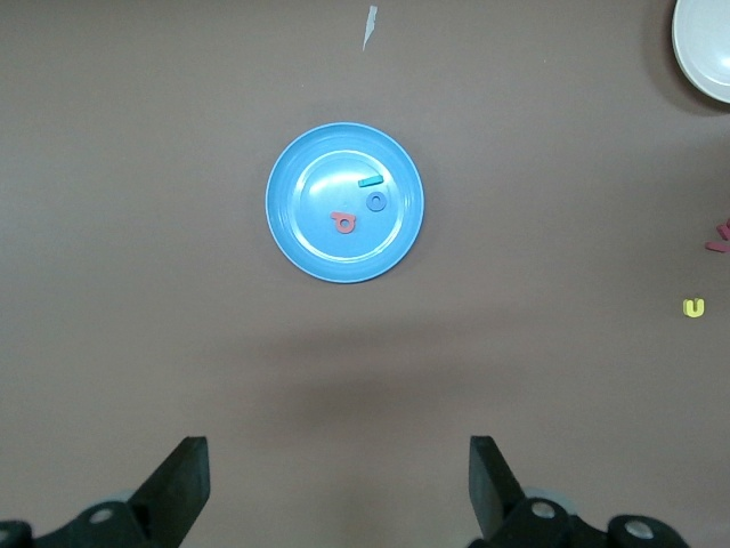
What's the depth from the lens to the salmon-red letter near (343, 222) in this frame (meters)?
~0.572 meters
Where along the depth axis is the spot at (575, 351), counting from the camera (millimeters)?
~598 millimeters
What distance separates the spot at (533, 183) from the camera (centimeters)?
~57.2 centimeters
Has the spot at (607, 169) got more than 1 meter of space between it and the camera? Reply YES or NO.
NO
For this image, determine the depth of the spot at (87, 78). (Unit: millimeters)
~556 millimeters
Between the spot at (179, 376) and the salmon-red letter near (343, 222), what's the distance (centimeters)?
~30.8 centimeters
